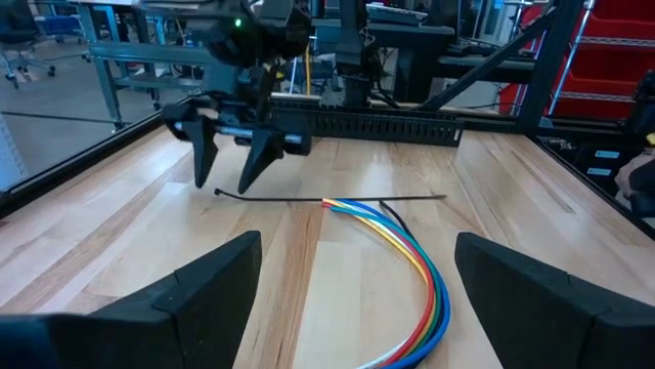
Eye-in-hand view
sideways move to the thin black plastic ziptie at x=219, y=191: Left: 0.159 metres
depth at the thin black plastic ziptie at x=219, y=191: 0.439 metres
